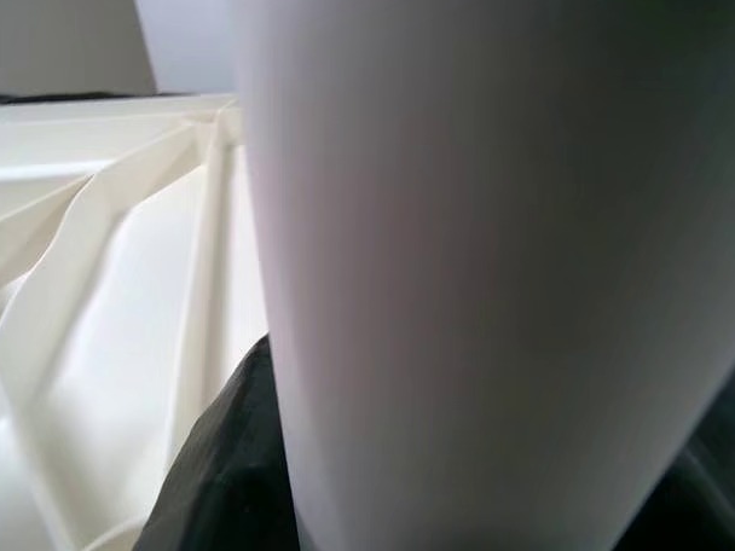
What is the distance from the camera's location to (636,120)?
4.4cm

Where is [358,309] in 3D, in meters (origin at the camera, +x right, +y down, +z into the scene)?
(-0.001, 0.004, 0.057)

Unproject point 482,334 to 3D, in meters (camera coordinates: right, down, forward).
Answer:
(0.013, 0.006, 0.053)

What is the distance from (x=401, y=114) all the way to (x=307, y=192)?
0.014 meters

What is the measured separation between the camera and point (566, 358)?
53 millimetres

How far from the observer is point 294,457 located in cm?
6.2

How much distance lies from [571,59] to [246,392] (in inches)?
2.19

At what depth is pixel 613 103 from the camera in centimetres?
4.3

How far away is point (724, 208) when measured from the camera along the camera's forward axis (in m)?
0.048

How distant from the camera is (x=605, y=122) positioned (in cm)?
4.4

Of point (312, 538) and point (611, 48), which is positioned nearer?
point (611, 48)

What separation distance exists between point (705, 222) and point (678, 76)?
0.051 feet

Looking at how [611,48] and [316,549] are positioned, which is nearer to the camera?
[611,48]

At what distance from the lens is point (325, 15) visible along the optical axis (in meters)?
0.047

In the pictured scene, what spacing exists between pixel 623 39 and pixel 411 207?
0.024m

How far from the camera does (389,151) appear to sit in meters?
0.048

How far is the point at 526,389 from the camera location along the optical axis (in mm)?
55

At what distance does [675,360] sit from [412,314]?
3.2cm

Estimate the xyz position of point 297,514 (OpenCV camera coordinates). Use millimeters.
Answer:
(-9, 31, 63)
